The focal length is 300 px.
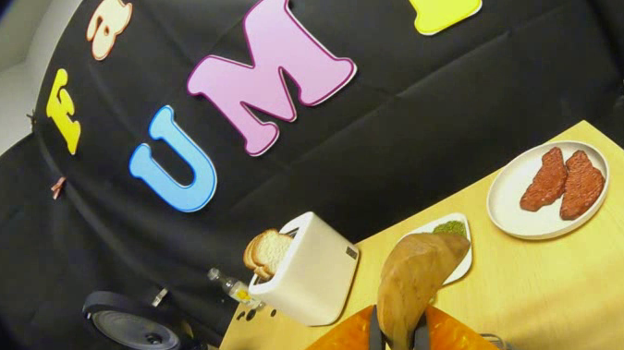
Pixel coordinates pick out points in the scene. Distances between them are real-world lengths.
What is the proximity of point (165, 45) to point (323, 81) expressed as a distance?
1.561ft

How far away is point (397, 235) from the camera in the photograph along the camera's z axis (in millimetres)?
592

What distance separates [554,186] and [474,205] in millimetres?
167

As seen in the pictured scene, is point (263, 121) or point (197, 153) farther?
point (197, 153)

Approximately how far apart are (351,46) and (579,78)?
547 mm

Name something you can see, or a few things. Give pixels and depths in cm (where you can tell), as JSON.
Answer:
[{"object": "wooden spoon", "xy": [412, 279], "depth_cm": 10.1}, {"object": "toaster", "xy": [306, 270], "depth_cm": 53.0}, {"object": "divided dish", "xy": [449, 235]}]

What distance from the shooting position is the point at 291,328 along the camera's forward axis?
61.9cm

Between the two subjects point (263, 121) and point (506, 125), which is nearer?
point (506, 125)

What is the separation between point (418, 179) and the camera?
69.2 cm

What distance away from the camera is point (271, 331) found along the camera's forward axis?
66.7 cm

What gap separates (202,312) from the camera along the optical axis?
1.054 m

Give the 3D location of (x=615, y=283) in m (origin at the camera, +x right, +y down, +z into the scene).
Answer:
(0.298, 0.136, 0.162)

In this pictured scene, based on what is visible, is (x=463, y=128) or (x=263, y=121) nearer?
(x=463, y=128)

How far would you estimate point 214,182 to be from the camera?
840 mm

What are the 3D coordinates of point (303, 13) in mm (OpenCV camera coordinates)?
(-44, -395, 563)

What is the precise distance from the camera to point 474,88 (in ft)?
1.794

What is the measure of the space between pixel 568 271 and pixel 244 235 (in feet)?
2.814

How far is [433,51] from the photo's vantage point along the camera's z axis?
53.5cm
